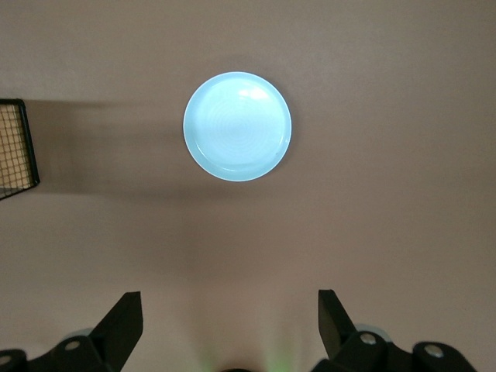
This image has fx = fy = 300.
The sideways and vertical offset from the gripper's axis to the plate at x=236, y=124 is 0.3 inches to the left and 5.0 inches up.
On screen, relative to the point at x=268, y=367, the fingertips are higher.
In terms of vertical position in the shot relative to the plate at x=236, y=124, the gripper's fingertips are further down.
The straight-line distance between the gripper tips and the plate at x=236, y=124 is 15.8 inches.
